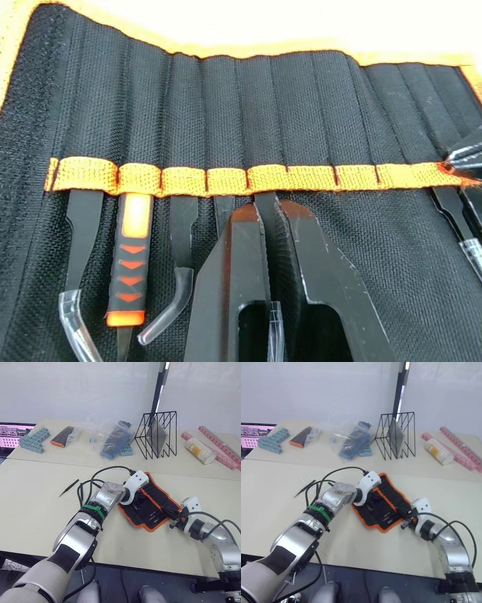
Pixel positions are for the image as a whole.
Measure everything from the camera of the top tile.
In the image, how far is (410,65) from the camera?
137 millimetres

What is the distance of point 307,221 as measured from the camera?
7.6 centimetres

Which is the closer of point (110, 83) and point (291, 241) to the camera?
point (291, 241)

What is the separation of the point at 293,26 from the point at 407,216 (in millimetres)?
100

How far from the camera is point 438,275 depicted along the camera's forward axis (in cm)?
10.1

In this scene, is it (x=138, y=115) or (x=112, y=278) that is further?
(x=138, y=115)

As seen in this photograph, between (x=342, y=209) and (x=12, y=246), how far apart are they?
10.2cm

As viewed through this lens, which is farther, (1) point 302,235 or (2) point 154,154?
(2) point 154,154

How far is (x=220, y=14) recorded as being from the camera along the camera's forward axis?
0.137 m

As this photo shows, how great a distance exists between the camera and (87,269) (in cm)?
8.3

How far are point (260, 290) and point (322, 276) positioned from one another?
0.044ft

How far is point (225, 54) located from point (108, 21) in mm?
50

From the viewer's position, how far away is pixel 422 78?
0.460ft

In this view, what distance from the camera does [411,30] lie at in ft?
0.488

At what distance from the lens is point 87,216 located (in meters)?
0.088

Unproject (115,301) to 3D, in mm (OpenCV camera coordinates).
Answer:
(-35, 33, 81)

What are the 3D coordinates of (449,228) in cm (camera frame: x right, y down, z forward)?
(7.8, 1.8, 11.0)
